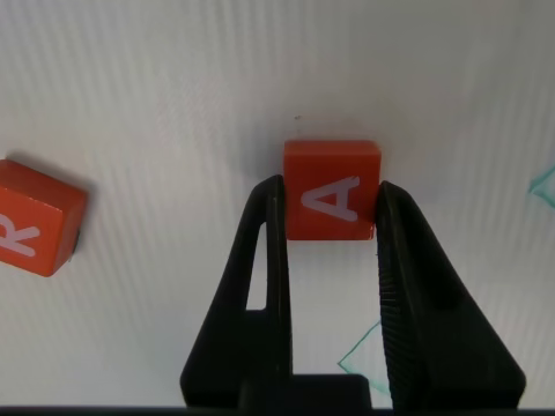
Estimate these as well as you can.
From where the picture was taken, point (51, 298) is about sixteen centimetres away.
Point (127, 54) lies at roughly eleven centimetres from the camera.
Checking point (323, 235) against point (459, 265), the one with less depth is point (323, 235).
From the lens, point (331, 97) is about twelve centimetres away.
From the lens, point (101, 138) is about thirteen centimetres away.
The camera is separated from point (369, 65) by eleven centimetres.
The distance from point (369, 65) to point (127, 54) is seven centimetres.
As the crow flies, point (323, 235) to point (459, 265) is six centimetres.
